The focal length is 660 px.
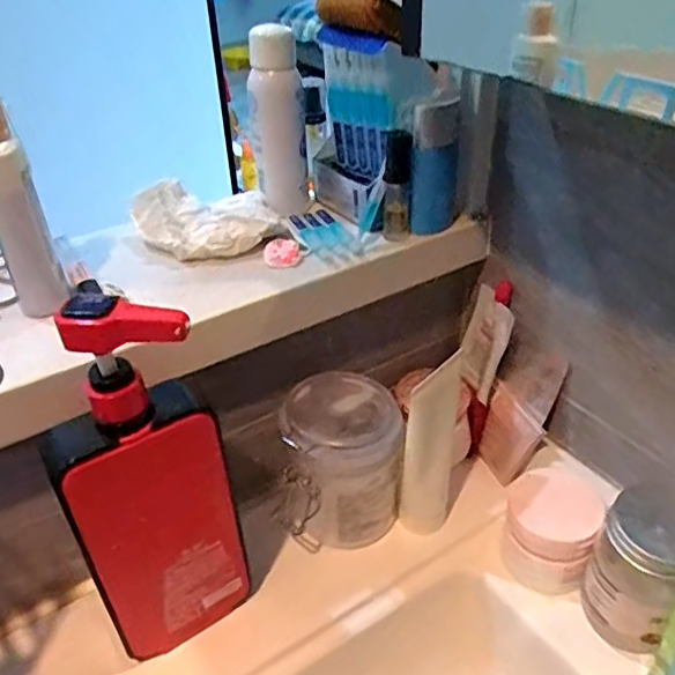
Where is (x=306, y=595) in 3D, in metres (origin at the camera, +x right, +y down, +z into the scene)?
(-0.024, 0.201, 0.511)

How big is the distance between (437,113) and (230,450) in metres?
0.315

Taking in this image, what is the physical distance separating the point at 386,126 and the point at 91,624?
1.460ft

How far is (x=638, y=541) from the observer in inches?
16.71

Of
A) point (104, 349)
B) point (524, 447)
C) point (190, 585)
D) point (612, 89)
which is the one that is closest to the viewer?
point (104, 349)

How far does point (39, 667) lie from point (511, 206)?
50.6cm

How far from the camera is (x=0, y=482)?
41.9 centimetres

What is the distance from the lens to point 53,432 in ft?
1.341

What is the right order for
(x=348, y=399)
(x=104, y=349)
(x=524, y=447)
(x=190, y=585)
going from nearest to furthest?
(x=104, y=349), (x=190, y=585), (x=348, y=399), (x=524, y=447)

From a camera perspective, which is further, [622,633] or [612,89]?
[612,89]

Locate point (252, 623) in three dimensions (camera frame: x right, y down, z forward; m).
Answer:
(-0.064, 0.216, 0.495)

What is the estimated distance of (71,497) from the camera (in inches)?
14.28

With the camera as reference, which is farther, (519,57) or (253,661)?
(519,57)

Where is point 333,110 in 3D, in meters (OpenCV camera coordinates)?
(-0.003, -0.190, 0.548)

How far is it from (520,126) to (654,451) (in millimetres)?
266

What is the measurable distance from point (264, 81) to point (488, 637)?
18.83 inches

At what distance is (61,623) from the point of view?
490 mm

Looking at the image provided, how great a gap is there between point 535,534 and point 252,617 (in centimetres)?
22.3

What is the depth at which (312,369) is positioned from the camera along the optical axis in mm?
549

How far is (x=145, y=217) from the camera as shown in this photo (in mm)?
517

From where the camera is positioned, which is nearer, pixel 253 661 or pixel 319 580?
pixel 253 661

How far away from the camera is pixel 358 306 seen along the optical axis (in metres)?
0.527

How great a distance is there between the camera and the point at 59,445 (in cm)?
42.0
